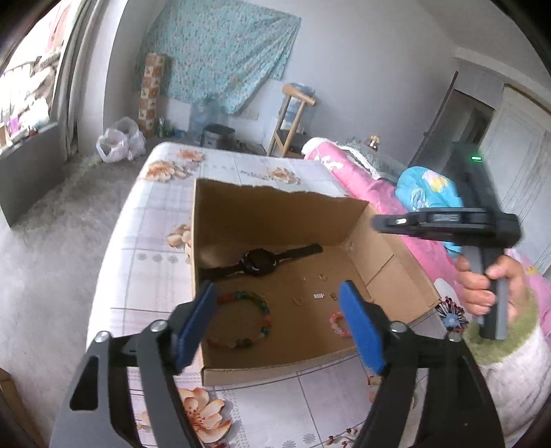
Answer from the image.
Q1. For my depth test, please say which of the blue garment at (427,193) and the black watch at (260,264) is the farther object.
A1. The blue garment.

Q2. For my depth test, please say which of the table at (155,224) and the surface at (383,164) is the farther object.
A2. The surface at (383,164).

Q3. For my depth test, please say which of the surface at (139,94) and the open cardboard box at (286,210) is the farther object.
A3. The surface at (139,94).

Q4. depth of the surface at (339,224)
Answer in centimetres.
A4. Approx. 37.8 centimetres.

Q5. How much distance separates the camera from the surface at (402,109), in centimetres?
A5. Approx. 198.4 centimetres.

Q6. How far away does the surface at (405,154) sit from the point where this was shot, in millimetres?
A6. Approx. 2514 millimetres.

